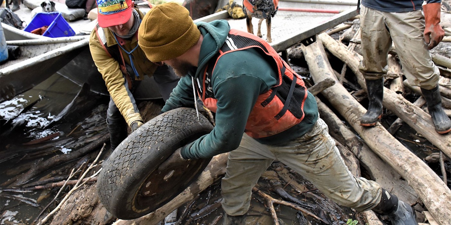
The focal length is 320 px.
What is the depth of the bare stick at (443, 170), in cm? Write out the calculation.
Endpoints: (441, 151), (444, 183)
True span ~ 36.4 cm
Apparent span = sqrt((444 - 441)**2 + (183 - 151)**2) = 32 px
Depth = focal length * true span / apparent span = 320 * 36.4 / 32 = 364.0 cm
